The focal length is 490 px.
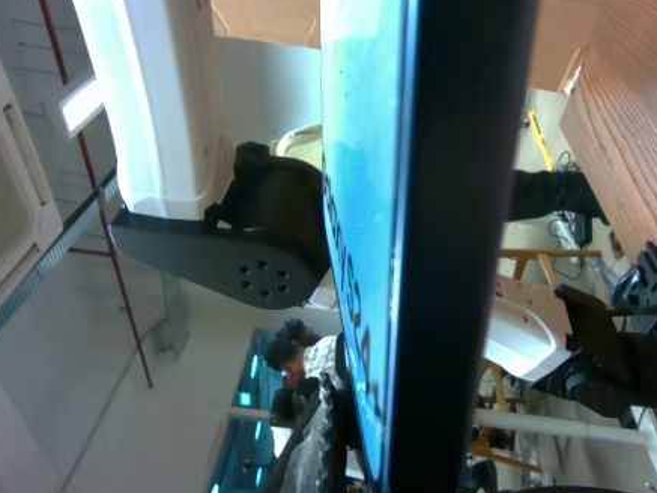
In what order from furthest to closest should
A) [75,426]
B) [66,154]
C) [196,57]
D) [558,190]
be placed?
[75,426] > [66,154] > [558,190] > [196,57]

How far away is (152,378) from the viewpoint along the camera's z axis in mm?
3802

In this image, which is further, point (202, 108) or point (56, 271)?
point (56, 271)

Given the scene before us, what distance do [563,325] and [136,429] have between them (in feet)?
12.322

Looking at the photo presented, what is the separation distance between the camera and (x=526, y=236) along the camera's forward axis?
8.652ft

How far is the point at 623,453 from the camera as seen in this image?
1.644 m

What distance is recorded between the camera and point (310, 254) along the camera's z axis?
0.308m

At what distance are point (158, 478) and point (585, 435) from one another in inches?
112.11

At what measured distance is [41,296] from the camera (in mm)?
2965

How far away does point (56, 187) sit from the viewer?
289.4 cm

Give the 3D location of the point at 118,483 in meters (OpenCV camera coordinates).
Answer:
(-1.371, 1.554, 3.342)

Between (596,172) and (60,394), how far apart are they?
3.521m

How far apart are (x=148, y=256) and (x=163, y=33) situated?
137mm

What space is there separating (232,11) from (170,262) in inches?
22.24

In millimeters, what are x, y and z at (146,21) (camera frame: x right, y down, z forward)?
(-82, -102, 226)

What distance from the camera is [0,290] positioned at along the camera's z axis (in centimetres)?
189.7

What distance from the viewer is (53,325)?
3.107 m

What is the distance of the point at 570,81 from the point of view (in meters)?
0.739

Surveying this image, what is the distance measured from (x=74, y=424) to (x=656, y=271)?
374.7 cm

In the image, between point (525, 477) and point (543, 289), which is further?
point (525, 477)

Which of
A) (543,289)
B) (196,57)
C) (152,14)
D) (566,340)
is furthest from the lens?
(543,289)

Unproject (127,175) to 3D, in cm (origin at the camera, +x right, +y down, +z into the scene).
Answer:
(-11.2, -4.0, 28.4)

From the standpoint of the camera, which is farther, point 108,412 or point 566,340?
point 108,412
